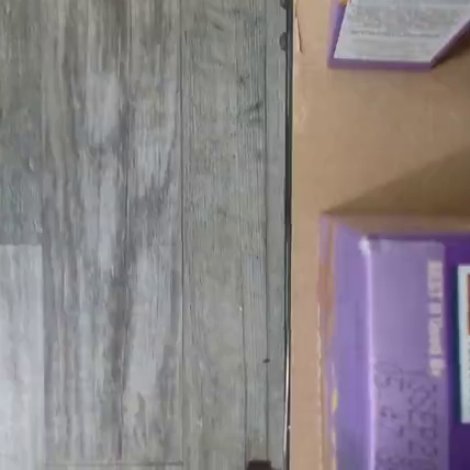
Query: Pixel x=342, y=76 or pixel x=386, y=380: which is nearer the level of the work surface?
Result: Pixel x=342, y=76
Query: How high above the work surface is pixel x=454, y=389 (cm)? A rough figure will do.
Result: 20 centimetres
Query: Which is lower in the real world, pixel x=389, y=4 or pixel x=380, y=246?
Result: Pixel x=389, y=4
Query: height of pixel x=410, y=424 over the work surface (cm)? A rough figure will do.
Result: 20 centimetres
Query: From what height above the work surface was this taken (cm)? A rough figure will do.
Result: 31 centimetres
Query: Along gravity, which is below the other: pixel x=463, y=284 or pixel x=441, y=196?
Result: Pixel x=441, y=196
